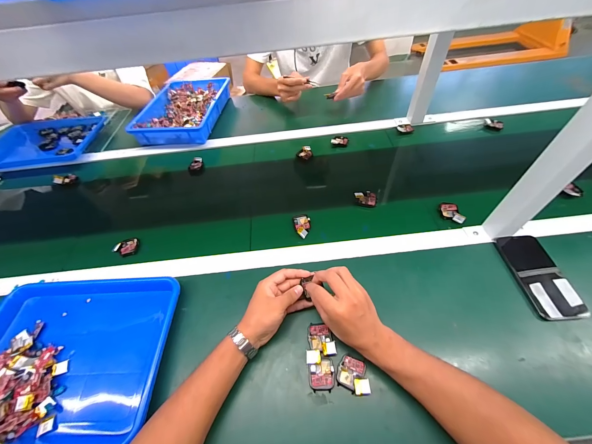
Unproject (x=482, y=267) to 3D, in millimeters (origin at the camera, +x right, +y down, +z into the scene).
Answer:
(346, 85, 461)

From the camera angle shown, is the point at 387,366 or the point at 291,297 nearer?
the point at 387,366

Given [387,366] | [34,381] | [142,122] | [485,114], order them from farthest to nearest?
[142,122], [485,114], [34,381], [387,366]

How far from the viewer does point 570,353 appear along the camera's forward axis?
0.372m

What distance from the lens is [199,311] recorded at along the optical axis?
46.2 cm

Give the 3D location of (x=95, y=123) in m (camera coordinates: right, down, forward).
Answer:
(-0.679, -0.334, 0.845)

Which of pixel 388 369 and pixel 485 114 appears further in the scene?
pixel 485 114

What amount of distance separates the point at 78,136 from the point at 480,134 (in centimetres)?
125.9

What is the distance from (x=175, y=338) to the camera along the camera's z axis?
43.0 centimetres

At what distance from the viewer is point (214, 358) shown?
35.5 centimetres

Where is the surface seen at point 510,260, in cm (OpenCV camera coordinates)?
(39.6, 7.2, 46.1)

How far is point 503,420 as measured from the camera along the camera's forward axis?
0.283 metres

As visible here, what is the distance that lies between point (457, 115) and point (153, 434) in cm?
94.2

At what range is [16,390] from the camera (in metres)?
0.378

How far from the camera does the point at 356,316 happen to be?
34.7 centimetres

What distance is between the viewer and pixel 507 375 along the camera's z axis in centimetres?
36.6

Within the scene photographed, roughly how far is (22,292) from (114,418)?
319mm

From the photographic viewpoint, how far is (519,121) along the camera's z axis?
0.685 meters

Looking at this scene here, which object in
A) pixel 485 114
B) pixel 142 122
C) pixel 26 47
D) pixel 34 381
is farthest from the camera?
pixel 142 122

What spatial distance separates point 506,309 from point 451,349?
124mm

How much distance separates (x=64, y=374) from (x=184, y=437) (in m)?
0.255

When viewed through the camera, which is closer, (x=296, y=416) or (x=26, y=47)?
(x=26, y=47)

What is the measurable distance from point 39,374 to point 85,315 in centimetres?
9.7
